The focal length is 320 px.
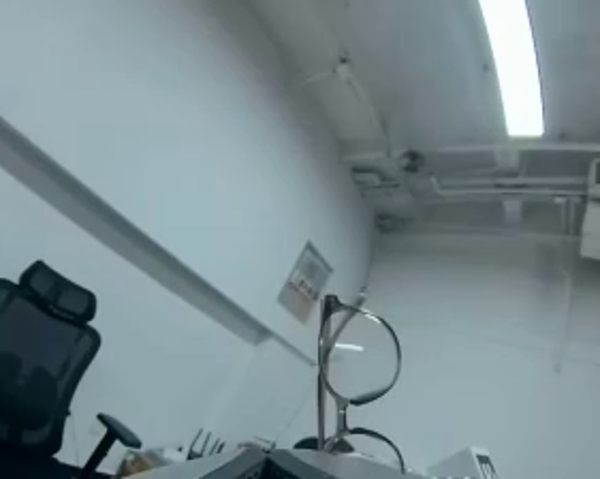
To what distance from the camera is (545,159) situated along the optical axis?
7.116 feet

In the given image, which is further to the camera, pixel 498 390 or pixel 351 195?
pixel 351 195

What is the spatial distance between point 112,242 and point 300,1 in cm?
181.0

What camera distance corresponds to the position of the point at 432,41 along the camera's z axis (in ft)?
6.186

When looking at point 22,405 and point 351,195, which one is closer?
point 22,405

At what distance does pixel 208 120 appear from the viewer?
1820 millimetres

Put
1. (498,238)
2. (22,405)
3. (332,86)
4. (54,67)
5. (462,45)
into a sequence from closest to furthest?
(22,405) → (54,67) → (462,45) → (332,86) → (498,238)

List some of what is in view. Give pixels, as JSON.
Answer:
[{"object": "glasses", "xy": [351, 366]}]

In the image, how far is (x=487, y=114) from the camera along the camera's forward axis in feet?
6.885

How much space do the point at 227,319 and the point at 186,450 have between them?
0.993 m

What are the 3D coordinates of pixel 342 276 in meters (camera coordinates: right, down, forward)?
(0.384, 0.328, 2.866)

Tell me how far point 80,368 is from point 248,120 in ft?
5.619

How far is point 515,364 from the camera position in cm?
201.5

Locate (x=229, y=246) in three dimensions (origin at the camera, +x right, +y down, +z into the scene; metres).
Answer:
(-0.430, 0.041, 1.949)

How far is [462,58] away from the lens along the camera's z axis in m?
1.888

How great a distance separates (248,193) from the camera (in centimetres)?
205.4

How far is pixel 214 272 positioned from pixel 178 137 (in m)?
0.799

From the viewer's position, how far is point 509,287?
2377 mm
